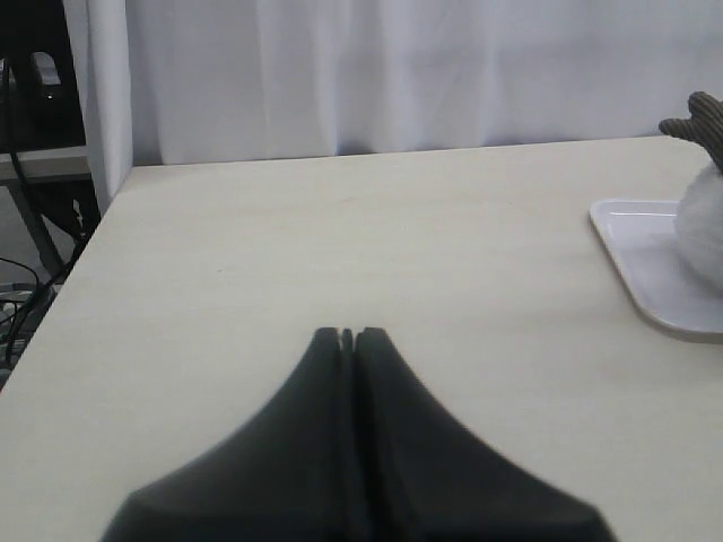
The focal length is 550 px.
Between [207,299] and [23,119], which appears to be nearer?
[207,299]

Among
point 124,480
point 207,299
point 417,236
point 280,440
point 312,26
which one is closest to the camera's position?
point 280,440

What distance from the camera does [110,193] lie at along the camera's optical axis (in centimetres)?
63.0

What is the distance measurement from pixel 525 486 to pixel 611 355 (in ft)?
1.147

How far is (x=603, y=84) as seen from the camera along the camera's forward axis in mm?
657

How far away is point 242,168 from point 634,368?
0.473 meters

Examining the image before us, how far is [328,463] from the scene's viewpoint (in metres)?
0.066

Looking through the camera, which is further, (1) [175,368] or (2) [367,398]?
(1) [175,368]

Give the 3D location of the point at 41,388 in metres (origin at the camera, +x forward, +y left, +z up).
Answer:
(0.383, 0.217, -0.098)

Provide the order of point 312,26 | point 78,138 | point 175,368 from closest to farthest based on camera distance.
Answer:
point 175,368 → point 312,26 → point 78,138

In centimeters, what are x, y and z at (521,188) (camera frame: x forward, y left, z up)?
(59.3, -17.2, 6.2)

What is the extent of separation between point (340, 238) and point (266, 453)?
1.494 ft

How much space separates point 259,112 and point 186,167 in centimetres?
11.3

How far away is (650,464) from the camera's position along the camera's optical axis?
303 millimetres

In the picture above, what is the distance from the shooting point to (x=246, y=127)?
2.174 feet

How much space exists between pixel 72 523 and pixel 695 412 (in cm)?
35.5

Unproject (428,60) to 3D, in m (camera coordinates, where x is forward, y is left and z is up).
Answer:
(0.635, -0.079, 0.211)

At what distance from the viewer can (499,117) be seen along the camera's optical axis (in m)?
0.677

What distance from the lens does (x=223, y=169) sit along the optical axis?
2.187 feet

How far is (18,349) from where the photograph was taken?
69.2 centimetres

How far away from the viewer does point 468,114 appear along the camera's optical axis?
2.192 feet

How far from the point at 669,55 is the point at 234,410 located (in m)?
0.611

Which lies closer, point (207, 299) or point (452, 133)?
point (207, 299)
